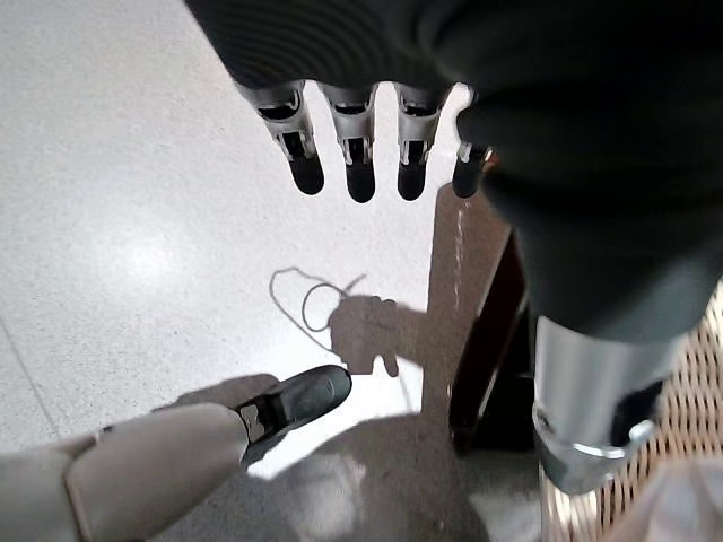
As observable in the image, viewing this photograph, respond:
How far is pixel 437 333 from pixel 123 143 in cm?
56.9

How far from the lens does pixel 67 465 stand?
175mm

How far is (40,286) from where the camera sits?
483mm

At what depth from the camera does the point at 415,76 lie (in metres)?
0.080

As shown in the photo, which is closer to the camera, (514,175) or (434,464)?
(514,175)

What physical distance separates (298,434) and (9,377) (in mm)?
375

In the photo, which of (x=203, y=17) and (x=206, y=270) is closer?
(x=203, y=17)

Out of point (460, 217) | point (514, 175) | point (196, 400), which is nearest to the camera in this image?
point (514, 175)

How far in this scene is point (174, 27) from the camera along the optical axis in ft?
2.054

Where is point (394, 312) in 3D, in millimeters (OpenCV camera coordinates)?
(39, 32, 539)

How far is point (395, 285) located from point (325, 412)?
21.3cm

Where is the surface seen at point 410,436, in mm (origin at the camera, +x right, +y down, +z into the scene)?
(58, 205, 499)

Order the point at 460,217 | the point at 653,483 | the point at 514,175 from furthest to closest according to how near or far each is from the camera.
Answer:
the point at 460,217
the point at 653,483
the point at 514,175

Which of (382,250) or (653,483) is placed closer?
(653,483)

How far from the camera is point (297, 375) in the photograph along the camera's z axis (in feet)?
1.598

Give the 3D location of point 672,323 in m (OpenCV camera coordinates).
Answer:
(0.058, 0.006, 0.067)

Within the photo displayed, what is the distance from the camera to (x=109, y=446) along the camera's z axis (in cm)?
19.7

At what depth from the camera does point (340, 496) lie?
0.471 metres

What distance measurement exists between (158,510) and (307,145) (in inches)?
8.48

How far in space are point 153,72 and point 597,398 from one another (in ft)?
2.513

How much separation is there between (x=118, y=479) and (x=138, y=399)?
322 mm

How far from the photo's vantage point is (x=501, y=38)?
0.164 feet

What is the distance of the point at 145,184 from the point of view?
53.9 cm
